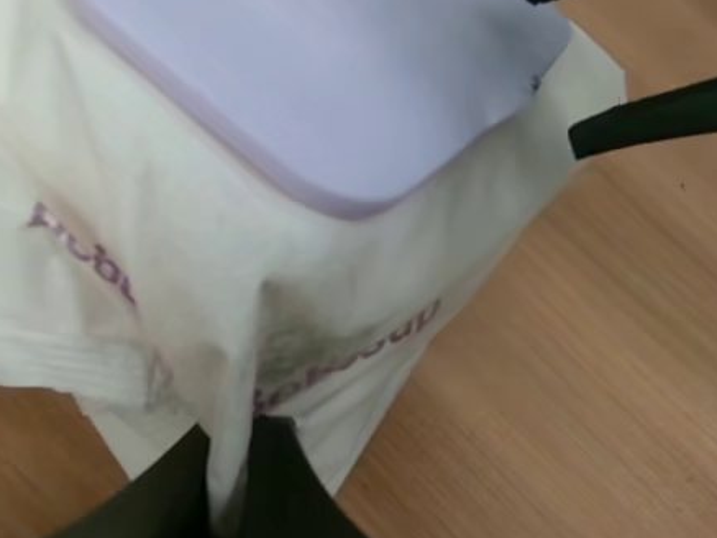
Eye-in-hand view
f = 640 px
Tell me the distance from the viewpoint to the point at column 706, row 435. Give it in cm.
22.2 cm
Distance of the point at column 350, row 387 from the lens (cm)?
13.2 cm
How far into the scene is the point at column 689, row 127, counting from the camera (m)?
0.117 m
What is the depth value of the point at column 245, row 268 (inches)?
3.7 in
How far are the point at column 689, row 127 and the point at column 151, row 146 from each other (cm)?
9.3 cm
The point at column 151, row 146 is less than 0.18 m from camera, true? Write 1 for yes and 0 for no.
1
